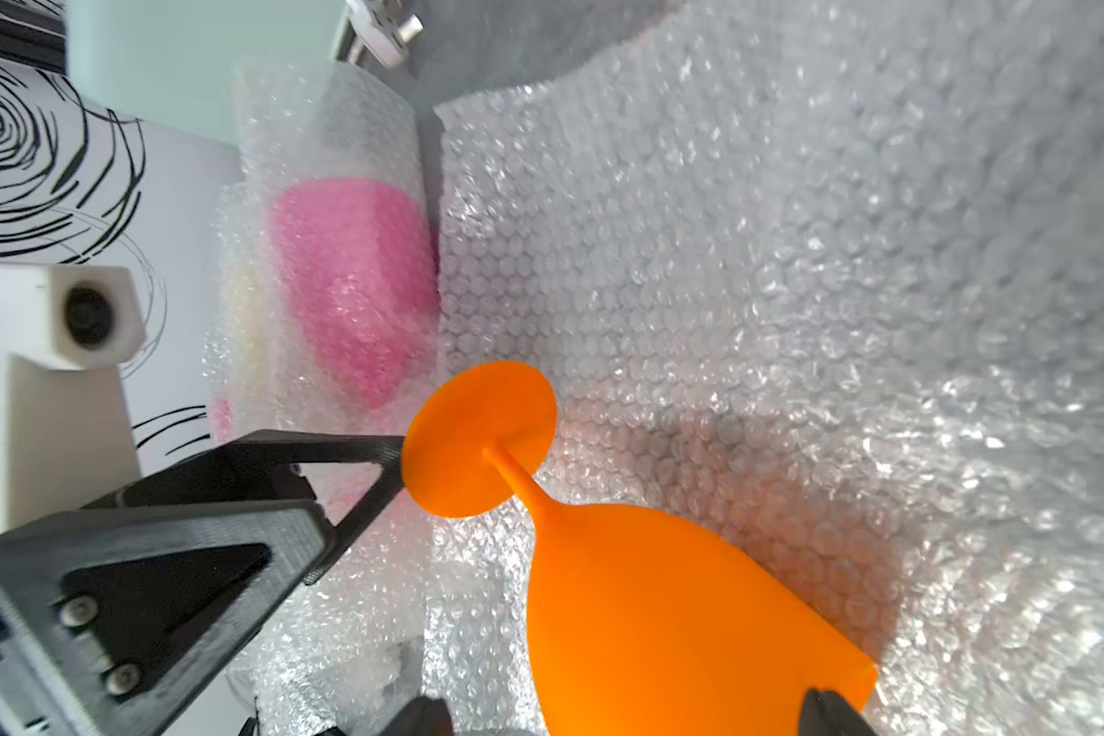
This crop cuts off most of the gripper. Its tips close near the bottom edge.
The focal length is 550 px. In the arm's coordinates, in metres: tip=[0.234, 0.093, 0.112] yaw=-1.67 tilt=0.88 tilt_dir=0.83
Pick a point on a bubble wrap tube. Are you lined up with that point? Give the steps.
Bubble wrap tube: pixel (948, 259)
Going straight down, the gripper lands at: (816, 618)
Error right in the image ≈ 0.027 m
Error up in the image ≈ 0.088 m
Image right, in the arm's axes = (cos(yaw), sin(yaw)) = (cos(-1.67), sin(-1.67)) = (-0.099, -0.995)
Image up, in the arm's axes = (-sin(yaw), cos(yaw)) = (0.995, -0.099)
Move = error right * image right + error up * image up = 0.027 * (-0.099, -0.995) + 0.088 * (0.995, -0.099) = (0.085, -0.036) m
New position = tip + move = (0.234, 0.093) + (0.085, -0.036) = (0.319, 0.057) m
Length of the move = sqrt(0.085^2 + (-0.036)^2) = 0.092 m
Lined up (within 0.02 m)? 0.092 >= 0.02, so no
